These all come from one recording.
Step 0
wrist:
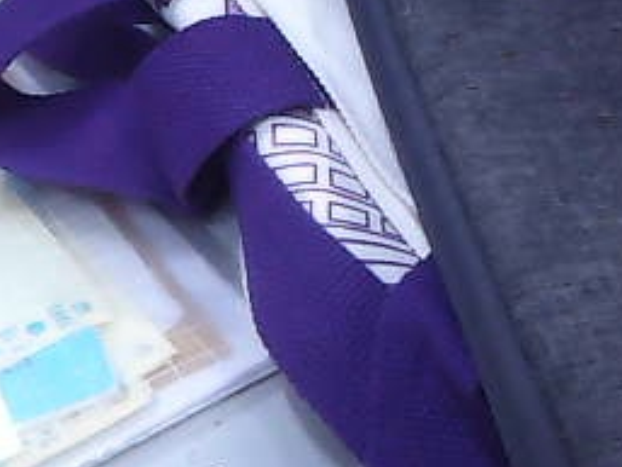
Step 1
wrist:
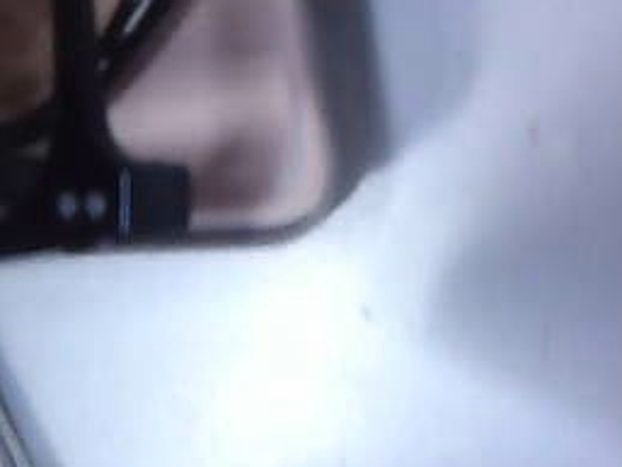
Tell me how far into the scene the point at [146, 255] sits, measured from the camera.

about 14.0 cm

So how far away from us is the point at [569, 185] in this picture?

about 11.4 cm

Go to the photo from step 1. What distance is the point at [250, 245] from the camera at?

about 13.3 cm

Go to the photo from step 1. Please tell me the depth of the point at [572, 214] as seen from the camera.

about 11.5 cm

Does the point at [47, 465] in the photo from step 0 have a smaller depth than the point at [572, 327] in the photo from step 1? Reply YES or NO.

NO

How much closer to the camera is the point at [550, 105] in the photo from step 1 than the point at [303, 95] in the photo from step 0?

15.7 cm

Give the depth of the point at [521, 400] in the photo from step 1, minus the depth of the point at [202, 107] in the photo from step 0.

-14.6 cm

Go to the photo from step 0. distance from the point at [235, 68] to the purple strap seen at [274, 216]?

about 4.0 cm

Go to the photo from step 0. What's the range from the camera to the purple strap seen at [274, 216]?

about 25.9 cm

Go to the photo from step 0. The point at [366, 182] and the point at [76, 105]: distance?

about 9.0 cm

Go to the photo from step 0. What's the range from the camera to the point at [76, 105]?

about 29.6 cm

